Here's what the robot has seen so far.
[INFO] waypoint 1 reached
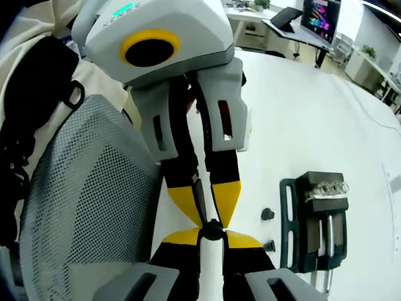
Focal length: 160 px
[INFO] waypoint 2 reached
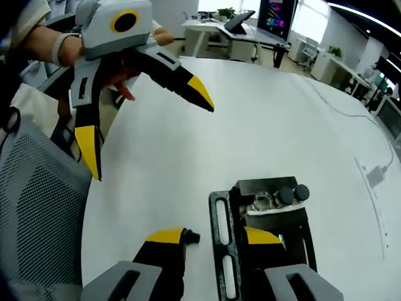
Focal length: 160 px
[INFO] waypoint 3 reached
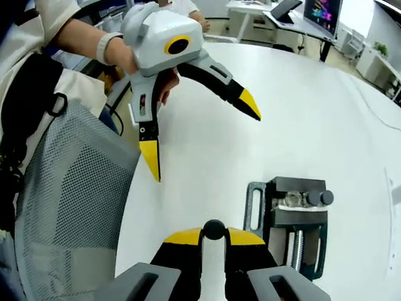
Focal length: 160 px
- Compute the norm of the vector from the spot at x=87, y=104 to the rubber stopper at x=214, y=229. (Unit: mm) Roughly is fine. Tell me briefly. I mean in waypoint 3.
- Close to 258 millimetres.
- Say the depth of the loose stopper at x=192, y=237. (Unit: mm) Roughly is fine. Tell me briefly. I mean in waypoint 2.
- Around 154 millimetres.
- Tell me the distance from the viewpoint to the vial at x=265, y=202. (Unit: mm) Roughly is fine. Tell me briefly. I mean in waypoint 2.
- Estimated at 145 millimetres.
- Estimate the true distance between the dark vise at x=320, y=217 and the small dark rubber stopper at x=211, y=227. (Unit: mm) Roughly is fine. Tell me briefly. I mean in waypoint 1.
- ~172 millimetres
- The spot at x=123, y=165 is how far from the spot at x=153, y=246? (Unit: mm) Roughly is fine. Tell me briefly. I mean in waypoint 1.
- Somewhere around 122 millimetres.
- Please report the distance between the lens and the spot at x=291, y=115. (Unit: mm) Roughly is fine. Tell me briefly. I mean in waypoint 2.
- It's about 327 millimetres away.
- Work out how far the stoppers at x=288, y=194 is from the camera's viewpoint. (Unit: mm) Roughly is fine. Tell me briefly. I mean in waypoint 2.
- 135 millimetres, roughly.
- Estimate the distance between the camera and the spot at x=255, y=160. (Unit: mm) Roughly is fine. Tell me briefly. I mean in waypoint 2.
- 238 millimetres, roughly.
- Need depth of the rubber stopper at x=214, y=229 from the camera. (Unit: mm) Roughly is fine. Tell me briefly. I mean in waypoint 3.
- Its depth is about 116 millimetres.
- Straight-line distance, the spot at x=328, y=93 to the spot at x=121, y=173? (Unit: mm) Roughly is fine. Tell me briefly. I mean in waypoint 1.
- Best guess: 599 millimetres.
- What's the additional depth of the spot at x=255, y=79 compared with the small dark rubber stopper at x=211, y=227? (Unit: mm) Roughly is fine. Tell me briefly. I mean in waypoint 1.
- 258 millimetres.
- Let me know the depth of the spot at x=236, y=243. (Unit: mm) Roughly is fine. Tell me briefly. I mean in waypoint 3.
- Roughly 81 millimetres.
